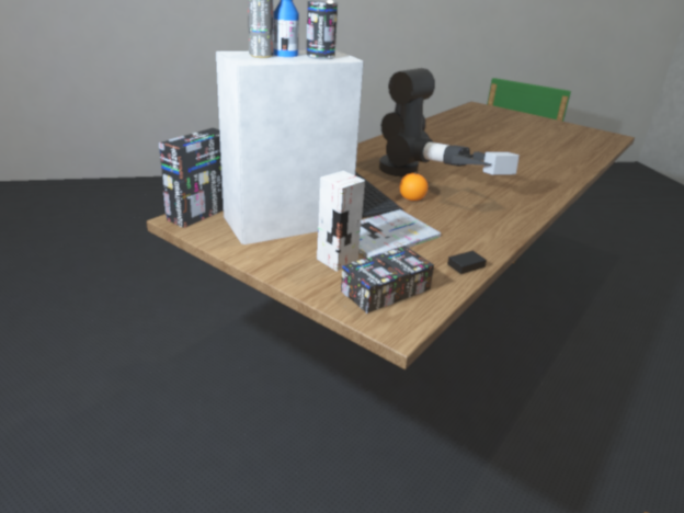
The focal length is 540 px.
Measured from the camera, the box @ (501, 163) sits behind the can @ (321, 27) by 0.32 metres.
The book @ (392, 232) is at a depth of 1.35 metres.
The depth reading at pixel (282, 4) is 1.13 metres.
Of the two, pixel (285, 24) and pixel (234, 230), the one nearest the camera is pixel (285, 24).
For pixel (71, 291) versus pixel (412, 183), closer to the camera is pixel (412, 183).
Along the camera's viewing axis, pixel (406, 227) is 1.38 metres out.
